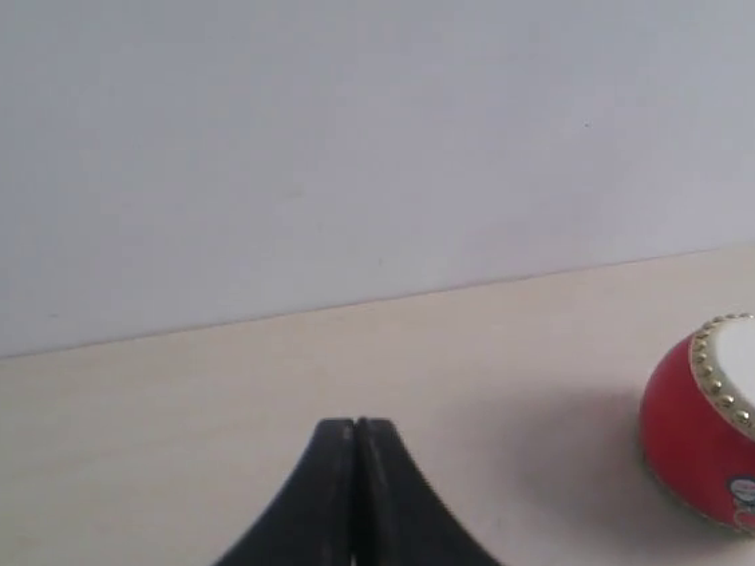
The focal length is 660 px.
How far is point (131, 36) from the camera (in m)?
0.367
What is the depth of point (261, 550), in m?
0.075
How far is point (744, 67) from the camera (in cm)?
54.6
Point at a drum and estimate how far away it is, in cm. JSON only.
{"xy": [706, 428], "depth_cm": 43.5}
